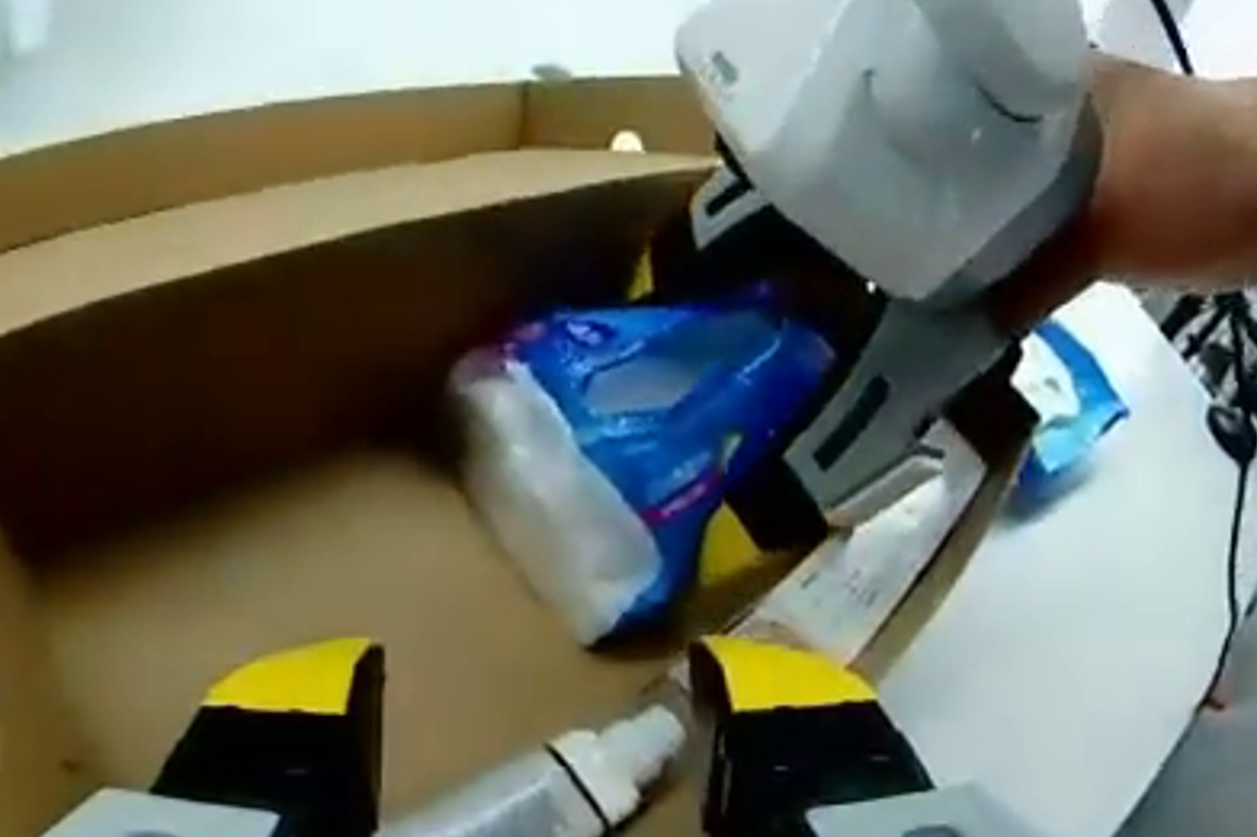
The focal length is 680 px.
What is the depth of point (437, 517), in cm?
21.1
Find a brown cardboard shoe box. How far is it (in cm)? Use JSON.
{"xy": [174, 341], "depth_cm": 14.9}
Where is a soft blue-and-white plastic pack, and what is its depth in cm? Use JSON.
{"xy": [617, 421], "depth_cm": 18.5}
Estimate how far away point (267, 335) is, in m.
0.167
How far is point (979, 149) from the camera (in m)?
0.092
